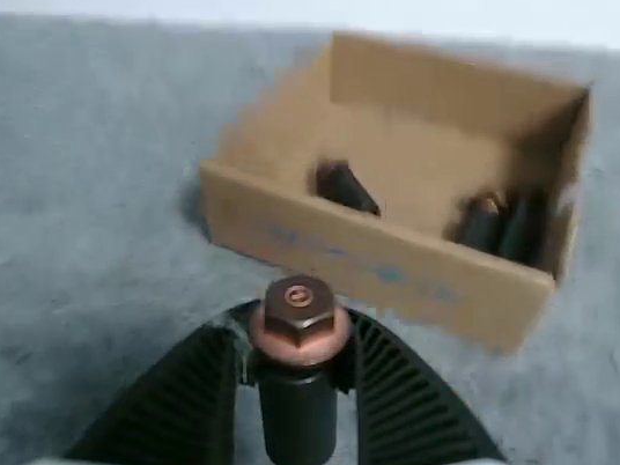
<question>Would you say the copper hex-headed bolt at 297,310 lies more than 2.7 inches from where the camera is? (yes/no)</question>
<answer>Yes</answer>
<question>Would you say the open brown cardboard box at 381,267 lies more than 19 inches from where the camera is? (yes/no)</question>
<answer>No</answer>
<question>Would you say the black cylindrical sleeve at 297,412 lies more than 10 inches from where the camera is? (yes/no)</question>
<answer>No</answer>
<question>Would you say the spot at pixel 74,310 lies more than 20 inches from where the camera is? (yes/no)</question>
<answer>No</answer>
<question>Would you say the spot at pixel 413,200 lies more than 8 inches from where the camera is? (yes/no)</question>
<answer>Yes</answer>
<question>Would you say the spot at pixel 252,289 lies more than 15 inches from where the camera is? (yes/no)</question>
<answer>No</answer>
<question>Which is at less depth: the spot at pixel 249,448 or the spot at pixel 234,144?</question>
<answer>spot at pixel 249,448</answer>
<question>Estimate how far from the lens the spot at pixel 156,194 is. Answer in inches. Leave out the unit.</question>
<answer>11.7</answer>
